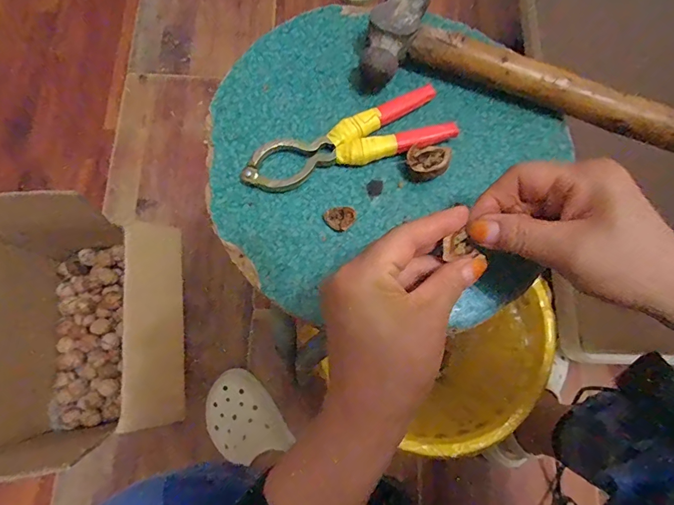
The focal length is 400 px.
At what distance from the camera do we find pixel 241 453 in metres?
0.591

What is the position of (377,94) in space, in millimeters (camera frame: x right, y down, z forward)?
(33, -128, 324)

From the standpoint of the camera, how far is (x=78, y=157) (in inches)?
31.09

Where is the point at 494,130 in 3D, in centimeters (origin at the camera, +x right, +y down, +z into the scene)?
(12.6, -9.8, 31.9)

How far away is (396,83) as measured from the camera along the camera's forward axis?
33.1 cm

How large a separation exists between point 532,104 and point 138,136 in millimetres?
752

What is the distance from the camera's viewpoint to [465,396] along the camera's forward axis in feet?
1.617

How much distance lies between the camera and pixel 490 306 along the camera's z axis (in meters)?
0.284

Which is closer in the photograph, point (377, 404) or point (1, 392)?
point (377, 404)

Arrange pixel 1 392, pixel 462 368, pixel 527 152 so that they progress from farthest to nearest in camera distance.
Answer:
pixel 1 392 → pixel 462 368 → pixel 527 152

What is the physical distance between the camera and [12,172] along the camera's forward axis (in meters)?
0.778

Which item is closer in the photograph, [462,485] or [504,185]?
[504,185]

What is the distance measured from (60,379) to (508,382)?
68.6cm

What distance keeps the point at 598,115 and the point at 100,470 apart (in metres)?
0.828

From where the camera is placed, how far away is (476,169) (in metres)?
0.312

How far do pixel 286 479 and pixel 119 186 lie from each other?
0.741 metres

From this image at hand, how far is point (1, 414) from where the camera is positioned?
78.8 cm

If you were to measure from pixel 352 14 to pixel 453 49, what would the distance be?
10.1cm

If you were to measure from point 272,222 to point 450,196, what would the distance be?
0.138m

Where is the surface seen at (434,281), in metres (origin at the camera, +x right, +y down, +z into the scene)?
(0.056, 0.016, 0.227)

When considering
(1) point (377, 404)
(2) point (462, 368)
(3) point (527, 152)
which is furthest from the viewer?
(2) point (462, 368)

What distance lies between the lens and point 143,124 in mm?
815

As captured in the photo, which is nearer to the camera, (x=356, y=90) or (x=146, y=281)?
(x=356, y=90)
